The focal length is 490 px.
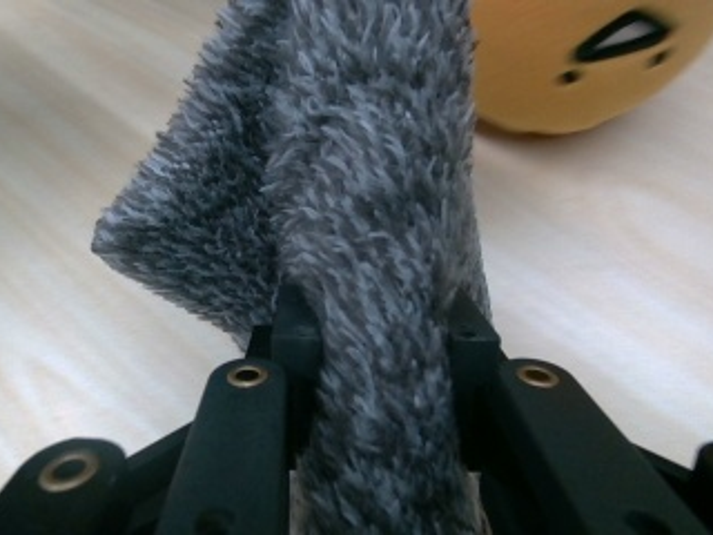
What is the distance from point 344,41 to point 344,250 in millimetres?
35

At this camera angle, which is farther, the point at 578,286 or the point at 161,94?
the point at 161,94

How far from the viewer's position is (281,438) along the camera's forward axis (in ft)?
0.196

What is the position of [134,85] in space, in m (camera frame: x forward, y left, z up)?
(0.222, 0.105, 0.086)

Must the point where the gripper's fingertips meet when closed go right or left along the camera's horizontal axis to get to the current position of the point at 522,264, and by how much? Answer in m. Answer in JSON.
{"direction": "right", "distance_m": 0.061}

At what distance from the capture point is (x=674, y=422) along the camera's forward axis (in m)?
0.164

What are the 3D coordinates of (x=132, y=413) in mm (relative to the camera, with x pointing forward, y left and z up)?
(162, 78, -51)

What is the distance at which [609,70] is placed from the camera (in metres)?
0.159

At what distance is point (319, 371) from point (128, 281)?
0.436 ft

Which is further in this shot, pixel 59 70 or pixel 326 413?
pixel 59 70

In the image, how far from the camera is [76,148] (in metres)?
0.208

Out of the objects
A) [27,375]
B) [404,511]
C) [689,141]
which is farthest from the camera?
[689,141]

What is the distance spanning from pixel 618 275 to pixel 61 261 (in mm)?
215

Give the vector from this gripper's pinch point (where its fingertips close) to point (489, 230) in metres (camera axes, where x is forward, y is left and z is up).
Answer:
(0.080, -0.050, 0.021)

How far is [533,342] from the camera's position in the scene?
174 millimetres

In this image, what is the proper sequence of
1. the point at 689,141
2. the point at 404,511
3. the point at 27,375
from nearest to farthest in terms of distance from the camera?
the point at 404,511 → the point at 27,375 → the point at 689,141

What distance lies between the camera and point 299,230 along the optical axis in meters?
0.084

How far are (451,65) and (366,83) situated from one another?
0.046 feet

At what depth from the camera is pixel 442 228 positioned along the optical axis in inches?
3.18

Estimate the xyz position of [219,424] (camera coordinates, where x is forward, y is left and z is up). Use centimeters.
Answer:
(6.1, 1.8, -2.0)

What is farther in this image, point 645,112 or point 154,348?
point 645,112

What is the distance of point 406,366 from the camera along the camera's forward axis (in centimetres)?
7.6

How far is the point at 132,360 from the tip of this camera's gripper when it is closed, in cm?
10.4

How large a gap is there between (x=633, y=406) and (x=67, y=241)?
0.218m

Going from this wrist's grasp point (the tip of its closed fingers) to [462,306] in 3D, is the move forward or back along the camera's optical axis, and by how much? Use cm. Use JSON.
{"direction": "back", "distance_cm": 2.5}

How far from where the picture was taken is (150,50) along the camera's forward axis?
0.757 feet
